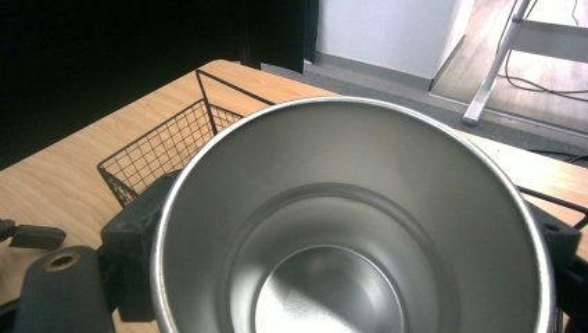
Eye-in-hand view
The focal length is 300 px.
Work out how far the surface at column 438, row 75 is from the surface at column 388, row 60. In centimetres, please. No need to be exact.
My estimate is 32 cm.
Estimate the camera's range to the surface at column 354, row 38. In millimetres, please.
Roughly 1897 mm from the viewpoint.
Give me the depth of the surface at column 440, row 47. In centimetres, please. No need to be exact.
167 cm from the camera.
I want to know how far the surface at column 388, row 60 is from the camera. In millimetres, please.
About 1866 mm from the camera.
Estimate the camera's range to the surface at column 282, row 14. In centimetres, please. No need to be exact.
Maybe 144 cm.
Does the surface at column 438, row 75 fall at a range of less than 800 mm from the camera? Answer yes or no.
no
